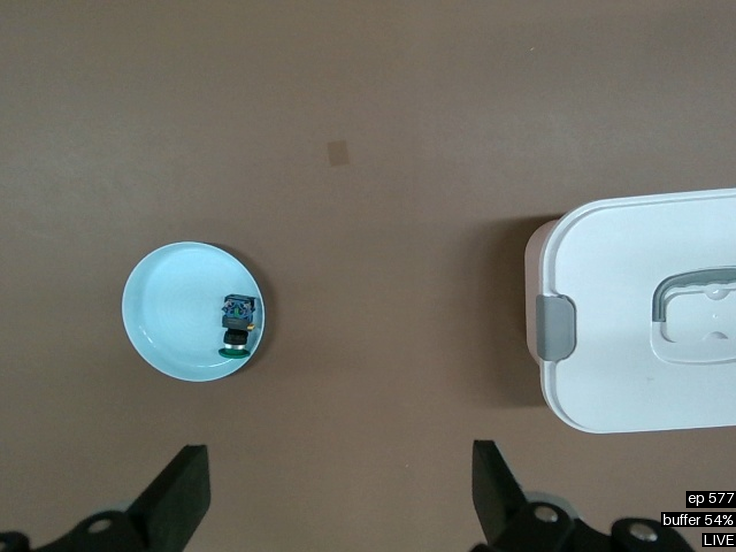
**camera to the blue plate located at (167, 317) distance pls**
Around 58.6 cm

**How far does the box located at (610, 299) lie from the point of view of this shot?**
Around 42.6 cm

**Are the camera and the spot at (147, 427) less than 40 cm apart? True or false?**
False

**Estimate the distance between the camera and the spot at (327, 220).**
Around 56.8 cm

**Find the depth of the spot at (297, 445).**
Around 62.0 cm

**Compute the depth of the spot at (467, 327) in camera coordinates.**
Around 59.1 cm

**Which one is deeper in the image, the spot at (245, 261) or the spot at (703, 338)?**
The spot at (245, 261)

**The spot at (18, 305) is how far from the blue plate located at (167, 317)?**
Around 20.1 cm

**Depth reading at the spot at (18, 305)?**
Around 58.9 cm

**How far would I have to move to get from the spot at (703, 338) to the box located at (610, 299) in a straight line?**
Around 10.5 cm

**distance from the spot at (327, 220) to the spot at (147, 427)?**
Around 38.3 cm

